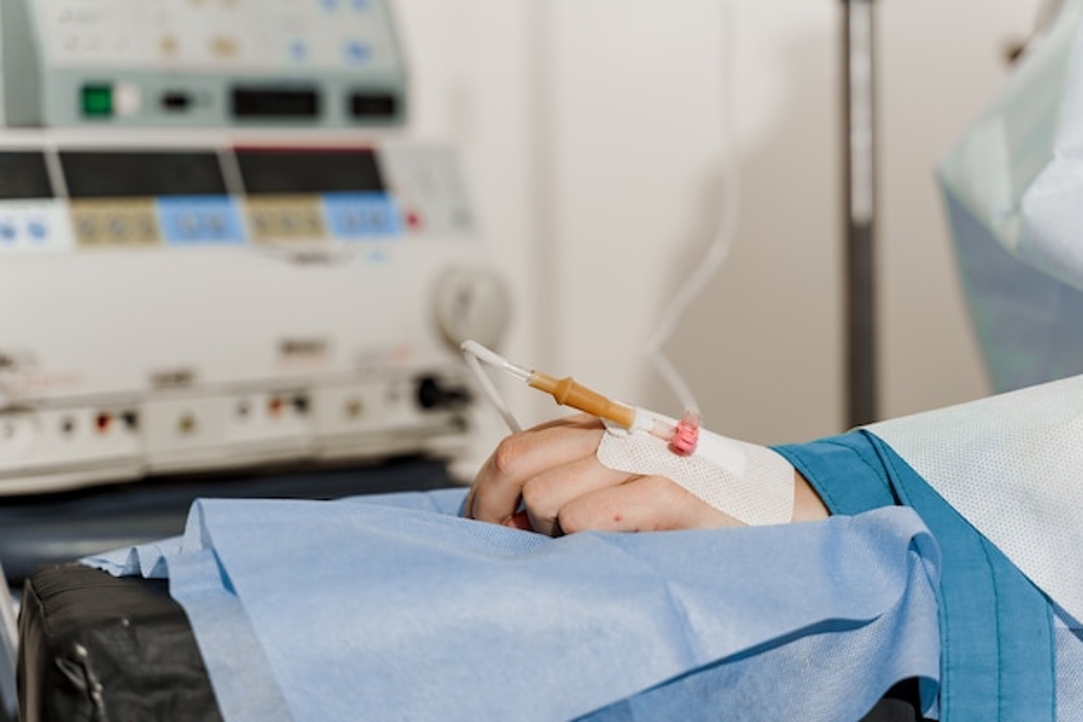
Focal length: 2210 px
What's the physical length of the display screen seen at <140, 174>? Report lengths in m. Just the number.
0.106
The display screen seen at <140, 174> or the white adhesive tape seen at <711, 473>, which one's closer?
white adhesive tape
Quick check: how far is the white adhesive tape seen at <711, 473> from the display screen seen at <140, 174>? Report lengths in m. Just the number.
0.773
